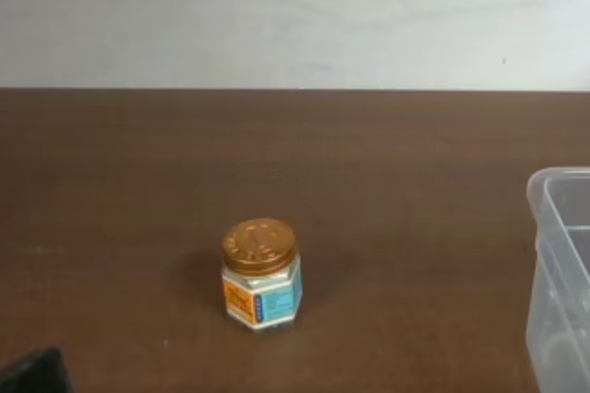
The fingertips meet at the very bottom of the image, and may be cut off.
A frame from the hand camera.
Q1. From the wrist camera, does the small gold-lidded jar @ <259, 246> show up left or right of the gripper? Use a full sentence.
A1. The small gold-lidded jar @ <259, 246> is positioned to the gripper's left.

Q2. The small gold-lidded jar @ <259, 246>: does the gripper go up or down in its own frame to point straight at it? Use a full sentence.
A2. In the tool frame, pointing straight at the small gold-lidded jar @ <259, 246> requires the gripper to move down.

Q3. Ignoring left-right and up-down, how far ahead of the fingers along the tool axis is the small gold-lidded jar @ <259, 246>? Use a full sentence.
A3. The fingertips would draw level with the small gold-lidded jar @ <259, 246> after a forward move of 20.1 centimetres.

